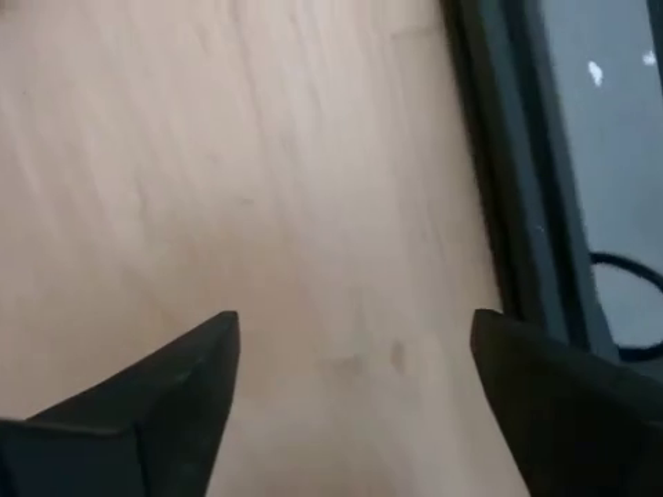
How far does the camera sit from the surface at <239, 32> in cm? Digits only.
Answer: 12.6
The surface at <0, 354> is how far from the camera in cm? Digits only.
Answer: 11.1
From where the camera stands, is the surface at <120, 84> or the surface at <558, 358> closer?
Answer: surface at <558, 358>
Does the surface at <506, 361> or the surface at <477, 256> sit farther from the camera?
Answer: surface at <477, 256>
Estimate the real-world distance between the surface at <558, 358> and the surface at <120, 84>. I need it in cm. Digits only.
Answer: 12.2
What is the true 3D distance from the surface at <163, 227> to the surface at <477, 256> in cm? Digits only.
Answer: 9.6
